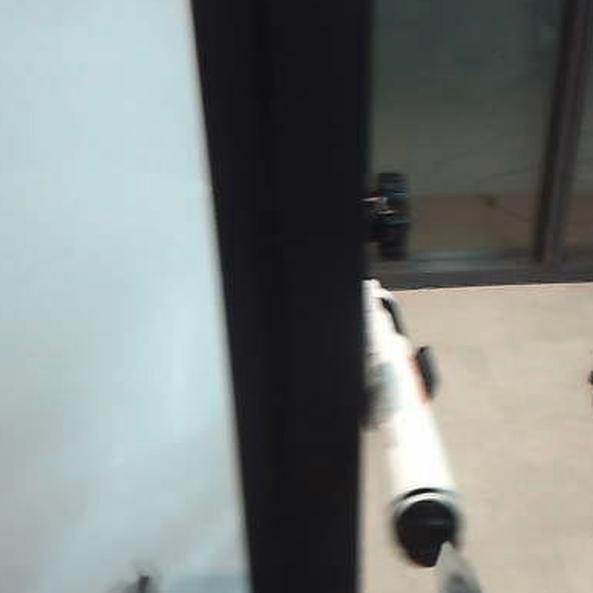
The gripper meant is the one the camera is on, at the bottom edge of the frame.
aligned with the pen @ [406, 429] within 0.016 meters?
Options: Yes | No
No
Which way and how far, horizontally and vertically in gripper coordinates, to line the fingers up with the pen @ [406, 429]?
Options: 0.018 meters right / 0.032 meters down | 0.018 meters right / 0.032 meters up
0.018 meters right / 0.032 meters down
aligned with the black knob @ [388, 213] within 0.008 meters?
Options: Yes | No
No
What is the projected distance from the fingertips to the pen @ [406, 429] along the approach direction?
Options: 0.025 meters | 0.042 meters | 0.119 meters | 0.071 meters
0.071 meters
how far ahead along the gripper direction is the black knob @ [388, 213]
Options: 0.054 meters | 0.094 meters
0.094 meters
